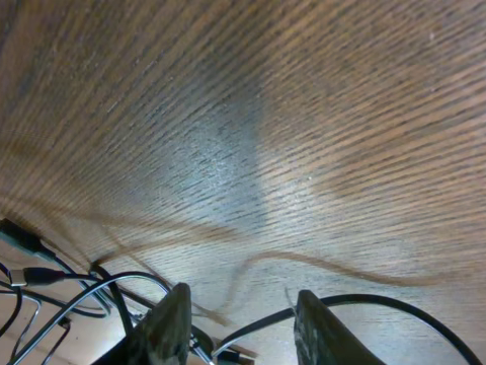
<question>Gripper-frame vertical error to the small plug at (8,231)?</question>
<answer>27 mm down</answer>
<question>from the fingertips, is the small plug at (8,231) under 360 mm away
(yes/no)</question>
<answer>Yes</answer>
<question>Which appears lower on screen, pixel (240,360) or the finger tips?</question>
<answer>Pixel (240,360)</answer>
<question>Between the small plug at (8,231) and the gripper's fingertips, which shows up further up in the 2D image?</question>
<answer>The small plug at (8,231)</answer>
